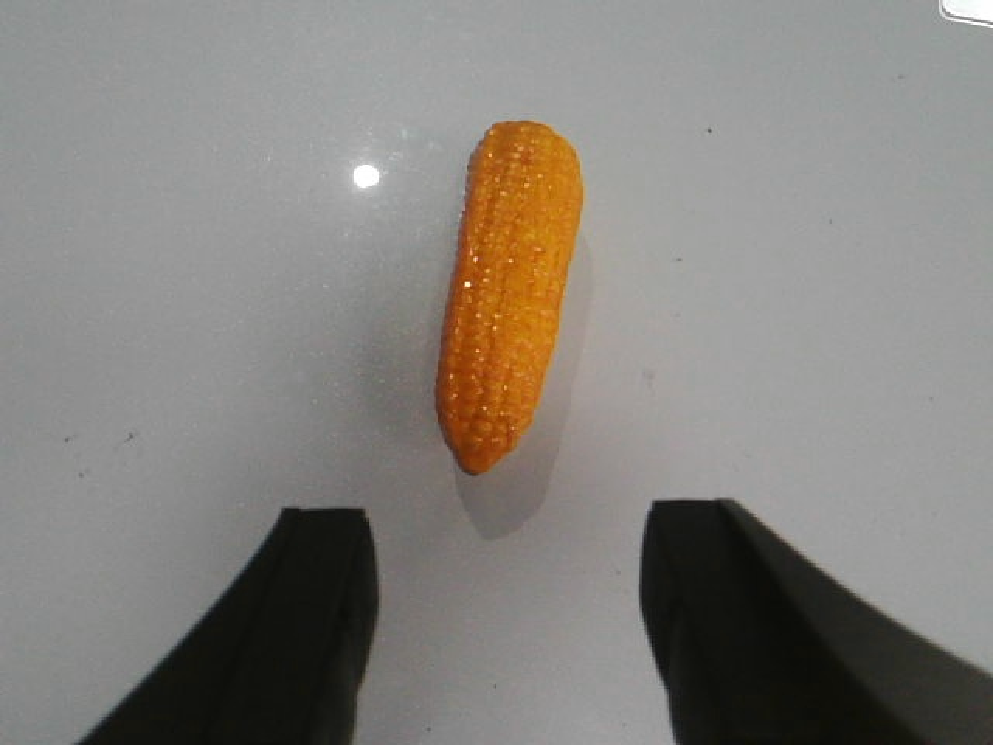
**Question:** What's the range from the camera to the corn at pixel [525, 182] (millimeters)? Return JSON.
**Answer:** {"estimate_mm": 280}

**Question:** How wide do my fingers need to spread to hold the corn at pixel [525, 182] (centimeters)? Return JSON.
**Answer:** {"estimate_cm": 4.0}

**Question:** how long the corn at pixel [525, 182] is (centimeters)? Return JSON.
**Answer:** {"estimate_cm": 13.2}

